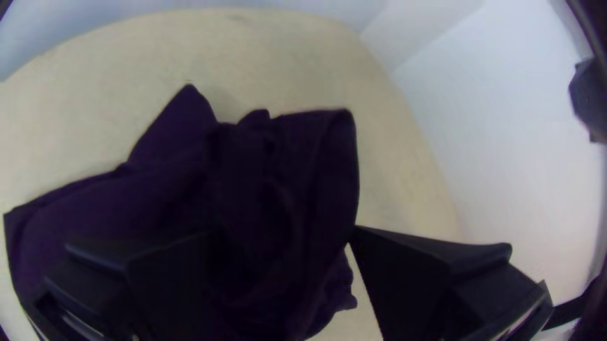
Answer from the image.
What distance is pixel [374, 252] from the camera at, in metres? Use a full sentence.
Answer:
In this image, the depth of pixel [374, 252] is roughly 0.084 metres.
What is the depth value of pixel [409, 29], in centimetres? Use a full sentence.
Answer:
In this image, the depth of pixel [409, 29] is roughly 53.9 centimetres.
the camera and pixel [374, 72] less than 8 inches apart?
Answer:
No.
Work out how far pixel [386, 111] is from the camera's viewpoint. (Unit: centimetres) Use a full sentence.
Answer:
The distance between the lens and pixel [386, 111] is 35.4 centimetres.
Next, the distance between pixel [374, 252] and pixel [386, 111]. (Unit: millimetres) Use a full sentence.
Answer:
The distance from pixel [374, 252] to pixel [386, 111] is 339 millimetres.
